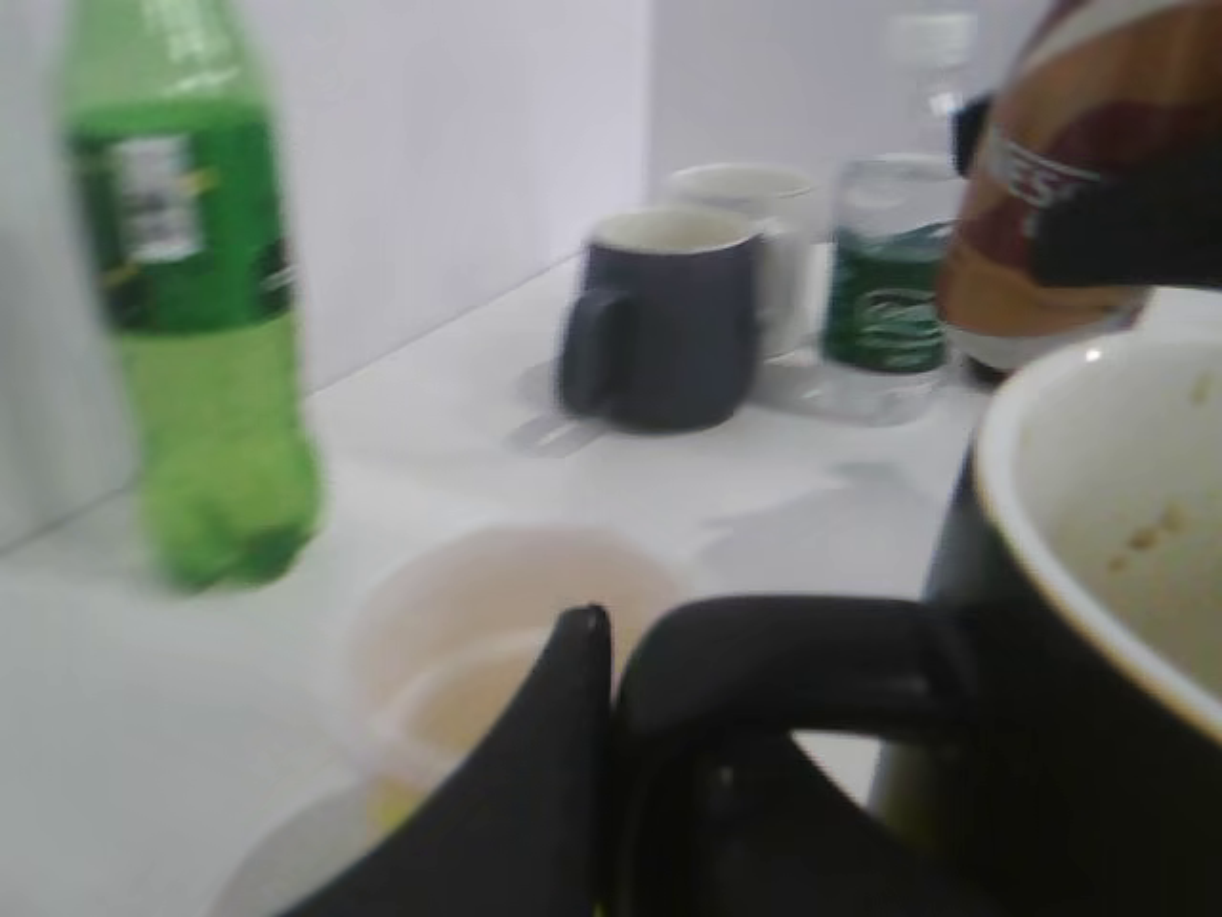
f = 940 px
**With axes x right, y down, z forward, give the vector in cm that goes from the camera to the bottle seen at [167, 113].**
(-12.3, -8.6, 26.1)

**where is the black cup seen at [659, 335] relative to the camera? answer as x, y, z in cm, using x right, y down, z forward.**
(2.1, -3.9, 41.0)

**xyz of the cup handle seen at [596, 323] relative to the camera, in cm, axes x right, y down, z forward.**
(-0.7, -4.2, 39.2)

